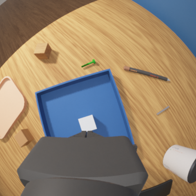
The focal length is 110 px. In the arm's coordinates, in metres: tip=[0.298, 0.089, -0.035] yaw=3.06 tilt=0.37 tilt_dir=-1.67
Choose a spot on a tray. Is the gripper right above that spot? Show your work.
Tray: pixel (82, 103)
Going straight down, the gripper lands at: (88, 127)
Gap right in the picture ≈ -0.013 m
Gap up in the picture ≈ 0.051 m
Picture right, in the arm's axes = (cos(yaw), sin(yaw)) = (cos(3.06), sin(3.06)) = (-0.997, 0.082)
Picture up, in the arm's axes = (-sin(yaw), cos(yaw)) = (-0.082, -0.997)
Move = gap right * picture right + gap up * picture up = -0.013 * (-0.997, 0.082) + 0.051 * (-0.082, -0.997) = (0.009, -0.052) m
Goal = tip + move = (0.298, 0.089) + (0.009, -0.052) = (0.307, 0.037) m
Length of the move = sqrt(0.009^2 + (-0.052)^2) = 0.053 m
Lined up (within 0.02 m)? 0.053 >= 0.02, so no
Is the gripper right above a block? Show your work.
Block: pixel (87, 123)
Going straight down, the gripper lands at: (88, 127)
Gap right in the picture ≈ -0.003 m
Gap up in the picture ≈ 0.008 m
Picture right, in the arm's axes = (cos(yaw), sin(yaw)) = (cos(3.06), sin(3.06)) = (-0.997, 0.082)
Picture up, in the arm's axes = (-sin(yaw), cos(yaw)) = (-0.082, -0.997)
Move = gap right * picture right + gap up * picture up = -0.003 * (-0.997, 0.082) + 0.008 * (-0.082, -0.997) = (0.002, -0.008) m
Goal = tip + move = (0.298, 0.089) + (0.002, -0.008) = (0.300, 0.081) m
Length of the move = sqrt(0.002^2 + (-0.008)^2) = 0.008 m
Lined up (within 0.02 m)? 0.008 < 0.02, so yes
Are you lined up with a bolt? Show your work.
Bolt: pixel (89, 63)
Going straight down, the gripper lands at: (88, 127)
Gap right in the picture ≈ 0.004 m
Gap up in the picture ≈ 0.147 m
Picture right, in the arm's axes = (cos(yaw), sin(yaw)) = (cos(3.06), sin(3.06)) = (-0.997, 0.082)
Picture up, in the arm's axes = (-sin(yaw), cos(yaw)) = (-0.082, -0.997)
Move = gap right * picture right + gap up * picture up = 0.004 * (-0.997, 0.082) + 0.147 * (-0.082, -0.997) = (-0.016, -0.146) m
Goal = tip + move = (0.298, 0.089) + (-0.016, -0.146) = (0.282, -0.057) m
Length of the move = sqrt((-0.016)^2 + (-0.146)^2) = 0.147 m
Lined up (within 0.02 m)? 0.147 >= 0.02, so no
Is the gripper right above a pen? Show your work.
Pen: pixel (145, 73)
Going straight down, the gripper lands at: (88, 127)
Gap right in the picture ≈ 0.145 m
Gap up in the picture ≈ 0.120 m
Picture right, in the arm's axes = (cos(yaw), sin(yaw)) = (cos(3.06), sin(3.06)) = (-0.997, 0.082)
Picture up, in the arm's axes = (-sin(yaw), cos(yaw)) = (-0.082, -0.997)
Move = gap right * picture right + gap up * picture up = 0.145 * (-0.997, 0.082) + 0.120 * (-0.082, -0.997) = (-0.154, -0.108) m
Goal = tip + move = (0.298, 0.089) + (-0.154, -0.108) = (0.144, -0.019) m
Length of the move = sqrt((-0.154)^2 + (-0.108)^2) = 0.188 m
Lined up (within 0.02 m)? 0.188 >= 0.02, so no
